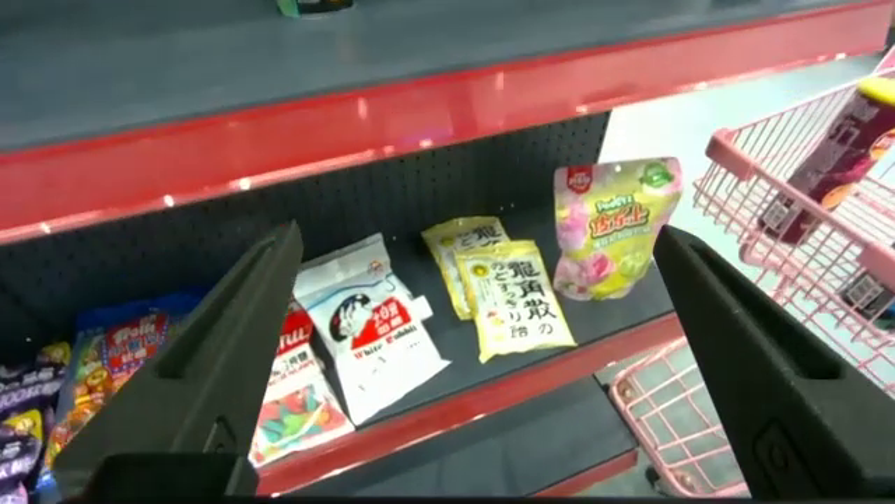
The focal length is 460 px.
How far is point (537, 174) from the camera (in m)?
0.766
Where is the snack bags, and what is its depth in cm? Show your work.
Location: (518, 287)
Endpoints: (472, 306), (551, 287)
Span in the image = sqrt((551 - 472)^2 + (306 - 287)^2) = 81 px
Physical span: about 12.0 cm
Distance = focal length * physical span / span in the image = 460 * 12.0 / 81 = 68.1 cm
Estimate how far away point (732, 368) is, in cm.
9.6
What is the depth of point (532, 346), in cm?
59.7
